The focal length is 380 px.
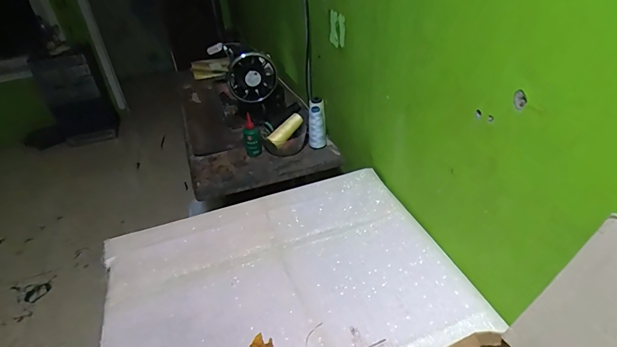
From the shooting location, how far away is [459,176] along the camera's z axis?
0.615m

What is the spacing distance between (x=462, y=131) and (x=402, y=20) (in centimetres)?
22.2

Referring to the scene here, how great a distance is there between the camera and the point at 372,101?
0.843 m

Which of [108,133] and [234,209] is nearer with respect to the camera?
[234,209]

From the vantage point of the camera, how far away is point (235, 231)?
790 millimetres

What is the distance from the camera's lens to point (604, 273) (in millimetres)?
380

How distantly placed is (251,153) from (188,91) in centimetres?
46.9

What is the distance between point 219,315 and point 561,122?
0.566 m

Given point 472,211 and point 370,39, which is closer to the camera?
point 472,211

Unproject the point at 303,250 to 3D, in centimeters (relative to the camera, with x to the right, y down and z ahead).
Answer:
(-1.0, 15.1, 73.7)

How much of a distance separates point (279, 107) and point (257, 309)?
614 mm

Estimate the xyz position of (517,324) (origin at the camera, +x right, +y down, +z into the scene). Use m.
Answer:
(0.245, 0.177, 0.442)

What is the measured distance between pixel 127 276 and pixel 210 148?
1.475 feet

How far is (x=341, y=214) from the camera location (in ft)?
2.611

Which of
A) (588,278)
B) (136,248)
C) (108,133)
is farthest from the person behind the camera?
(108,133)

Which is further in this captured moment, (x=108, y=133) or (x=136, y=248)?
(x=108, y=133)

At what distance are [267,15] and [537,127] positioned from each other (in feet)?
3.023

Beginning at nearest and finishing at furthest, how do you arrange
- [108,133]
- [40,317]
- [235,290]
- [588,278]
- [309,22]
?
[588,278], [235,290], [309,22], [40,317], [108,133]

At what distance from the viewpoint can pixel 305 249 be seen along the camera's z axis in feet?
2.421

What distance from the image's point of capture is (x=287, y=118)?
99.1 centimetres

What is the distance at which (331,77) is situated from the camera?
3.465 ft

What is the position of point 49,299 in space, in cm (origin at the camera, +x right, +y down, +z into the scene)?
(-107.1, 52.0, 156.2)

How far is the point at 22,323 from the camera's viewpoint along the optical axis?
1.471 m
